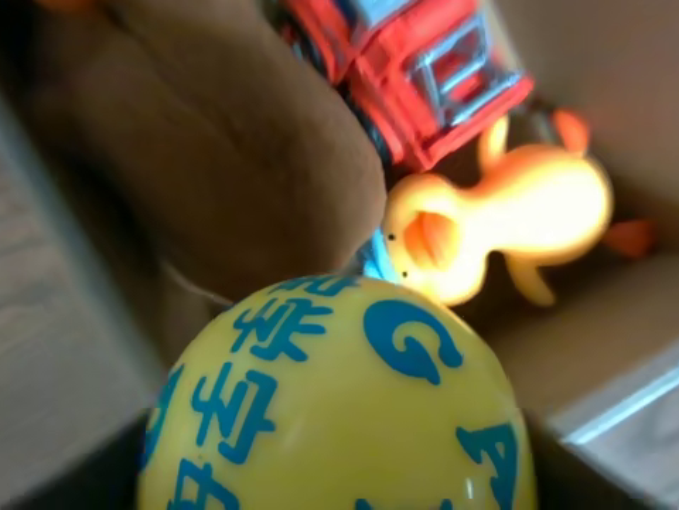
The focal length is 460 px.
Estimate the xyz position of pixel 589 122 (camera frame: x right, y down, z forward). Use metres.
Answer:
(0.104, -0.055, 0.192)

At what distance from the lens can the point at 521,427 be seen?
7.2 cm

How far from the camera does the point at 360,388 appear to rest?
61 millimetres

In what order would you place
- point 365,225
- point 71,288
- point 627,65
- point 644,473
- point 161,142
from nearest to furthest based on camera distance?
point 161,142
point 365,225
point 627,65
point 71,288
point 644,473

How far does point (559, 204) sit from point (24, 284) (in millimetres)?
226

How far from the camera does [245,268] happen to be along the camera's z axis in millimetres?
126

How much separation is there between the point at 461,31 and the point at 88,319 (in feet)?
0.627

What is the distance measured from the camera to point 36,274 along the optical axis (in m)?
0.200

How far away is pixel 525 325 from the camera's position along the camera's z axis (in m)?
0.190

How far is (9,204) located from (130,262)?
0.105 meters

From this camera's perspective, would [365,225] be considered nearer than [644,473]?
Yes

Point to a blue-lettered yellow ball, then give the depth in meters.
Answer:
[334,404], 0.060 meters

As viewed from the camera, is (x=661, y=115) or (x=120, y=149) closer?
(x=120, y=149)

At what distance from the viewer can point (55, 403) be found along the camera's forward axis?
0.205m

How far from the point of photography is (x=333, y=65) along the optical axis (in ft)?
0.514

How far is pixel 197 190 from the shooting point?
116 millimetres

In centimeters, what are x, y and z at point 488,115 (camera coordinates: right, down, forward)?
(5.0, -4.7, 15.5)
